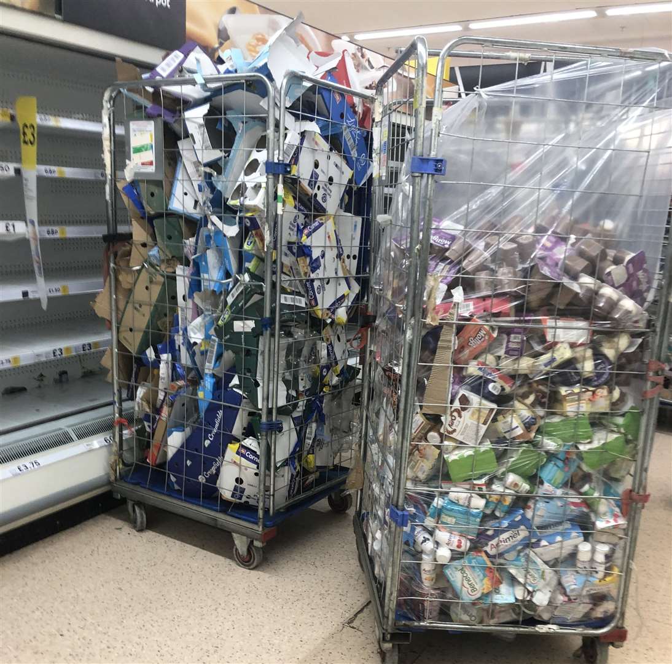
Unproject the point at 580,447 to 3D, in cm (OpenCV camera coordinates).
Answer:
(72, 34, 180)

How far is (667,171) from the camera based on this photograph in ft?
5.60

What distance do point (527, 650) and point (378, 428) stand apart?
895 millimetres

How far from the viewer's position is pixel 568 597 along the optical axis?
186 centimetres

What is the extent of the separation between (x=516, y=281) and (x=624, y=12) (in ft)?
23.6

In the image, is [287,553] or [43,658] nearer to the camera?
[43,658]

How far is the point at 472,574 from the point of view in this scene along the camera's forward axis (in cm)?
182

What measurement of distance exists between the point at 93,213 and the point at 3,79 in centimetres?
79

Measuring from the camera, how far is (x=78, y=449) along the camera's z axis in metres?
2.65

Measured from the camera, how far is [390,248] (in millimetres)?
2029

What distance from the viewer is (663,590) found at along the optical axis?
2.46m

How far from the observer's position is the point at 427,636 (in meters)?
2.12

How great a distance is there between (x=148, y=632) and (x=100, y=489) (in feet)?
2.92

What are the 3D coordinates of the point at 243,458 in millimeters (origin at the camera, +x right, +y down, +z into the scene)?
(-372, 507, 2441)

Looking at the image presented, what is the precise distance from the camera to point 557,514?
182 cm

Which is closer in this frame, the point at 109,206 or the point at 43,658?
the point at 43,658

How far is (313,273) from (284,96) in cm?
68

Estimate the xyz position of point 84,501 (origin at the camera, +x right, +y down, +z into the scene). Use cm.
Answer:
(-114, 77, 276)

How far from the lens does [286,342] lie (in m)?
2.42

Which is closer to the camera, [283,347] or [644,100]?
[644,100]

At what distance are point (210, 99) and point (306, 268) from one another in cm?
75
